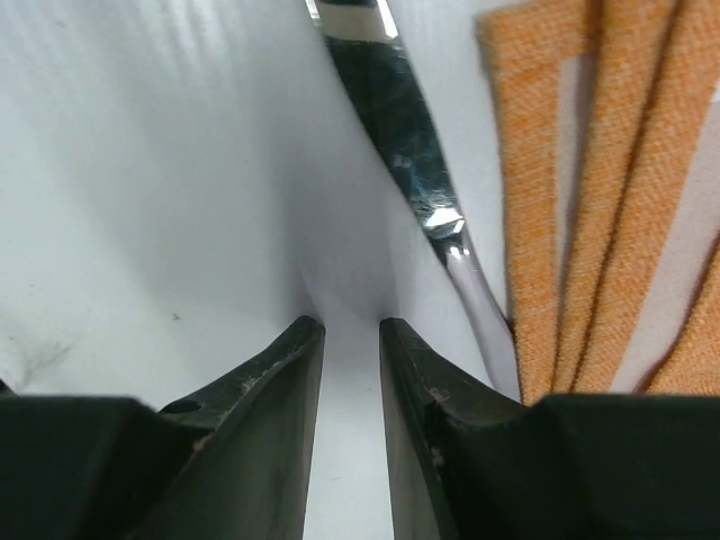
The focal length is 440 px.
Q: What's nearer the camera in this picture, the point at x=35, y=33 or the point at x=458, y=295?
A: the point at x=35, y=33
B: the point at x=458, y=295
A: A
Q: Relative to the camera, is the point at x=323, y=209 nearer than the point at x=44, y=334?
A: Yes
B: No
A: A
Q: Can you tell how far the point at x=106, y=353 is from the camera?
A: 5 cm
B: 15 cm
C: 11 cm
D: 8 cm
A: B
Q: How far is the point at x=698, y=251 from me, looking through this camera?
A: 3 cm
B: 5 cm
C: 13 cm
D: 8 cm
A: C
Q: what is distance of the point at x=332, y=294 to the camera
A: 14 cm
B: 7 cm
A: A
